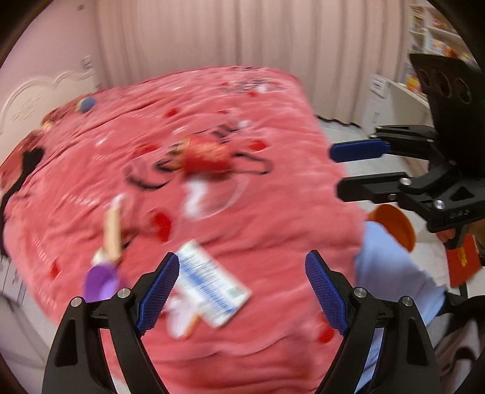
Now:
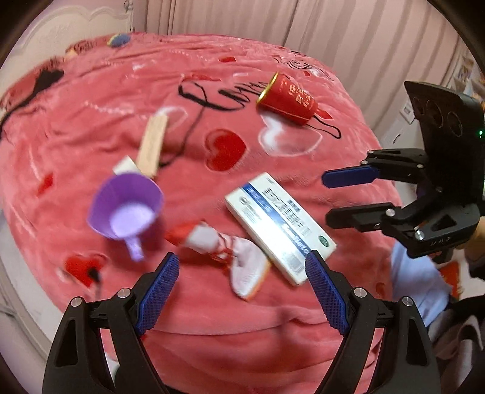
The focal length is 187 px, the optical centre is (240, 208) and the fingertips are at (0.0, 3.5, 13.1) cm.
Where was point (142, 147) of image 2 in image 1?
[106, 237]
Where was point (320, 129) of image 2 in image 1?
[245, 171]
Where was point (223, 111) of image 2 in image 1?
[157, 189]
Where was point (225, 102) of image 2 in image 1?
[158, 178]
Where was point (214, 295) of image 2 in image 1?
[160, 339]
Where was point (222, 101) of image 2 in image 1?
[155, 177]
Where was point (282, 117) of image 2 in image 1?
[205, 175]
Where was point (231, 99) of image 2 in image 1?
[164, 170]
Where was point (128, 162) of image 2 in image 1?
[99, 253]
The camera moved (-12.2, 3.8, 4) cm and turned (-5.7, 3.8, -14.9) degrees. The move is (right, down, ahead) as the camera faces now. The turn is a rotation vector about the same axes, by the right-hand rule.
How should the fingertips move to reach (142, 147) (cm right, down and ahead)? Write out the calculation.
In image 1: (106, 237)
Lens distortion: too large to triangulate
Estimated depth: about 19.6 cm
Right of the camera: about -12.0 cm
Down from the camera: about -7.5 cm
From the fingertips = (right, down, depth) - fingertips = (-12.0, -7.5, 19.6) - (0.0, 3.5, 13.1) = (-12.0, -11.0, 6.5) cm
Between the fingers? no
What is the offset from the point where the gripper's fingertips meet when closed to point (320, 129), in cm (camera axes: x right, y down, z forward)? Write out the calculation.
In image 1: (245, 171)
Lens distortion: too large to triangulate
Estimated depth: about 26.8 cm
Right of the camera: about 13.1 cm
Down from the camera: about -12.9 cm
From the fingertips = (right, down, depth) - fingertips = (13.1, -12.9, 26.8) - (0.0, 3.5, 13.1) = (13.1, -16.4, 13.7) cm
Between the fingers? no
